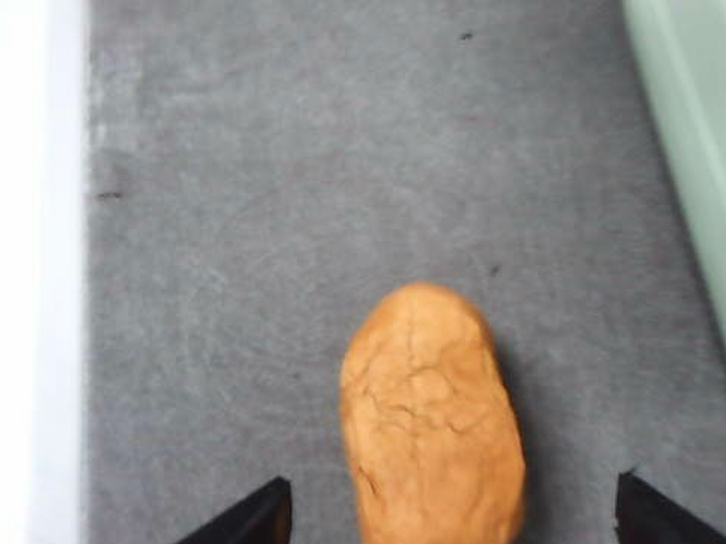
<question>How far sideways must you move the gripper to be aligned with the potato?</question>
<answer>0.6 cm left</answer>
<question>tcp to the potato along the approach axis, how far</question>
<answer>5.5 cm</answer>
